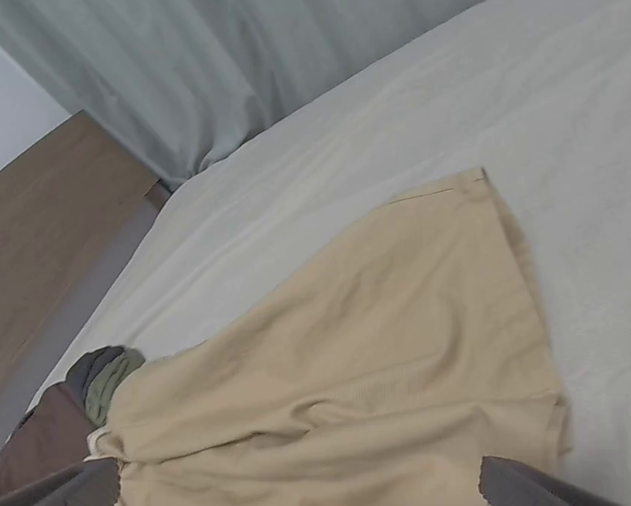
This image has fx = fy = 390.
Which is nearer to the camera, would you say: the surface at column 463, row 391 or the surface at column 28, row 101?
the surface at column 463, row 391
Which lies at a shorter distance from the camera: the surface at column 525, row 238 or the surface at column 232, row 133?
the surface at column 525, row 238
Depth ordering question: the surface at column 469, row 499 in front of the surface at column 513, row 356 relative to the camera? True or false?
true
From the camera, how far is the surface at column 358, row 314?
approximately 293 millimetres
From the surface at column 232, row 133, how far is the surface at column 358, row 314?
approximately 1110 millimetres
Give an estimate of the distance between the surface at column 463, row 391 and the surface at column 28, row 101.
approximately 1600 millimetres
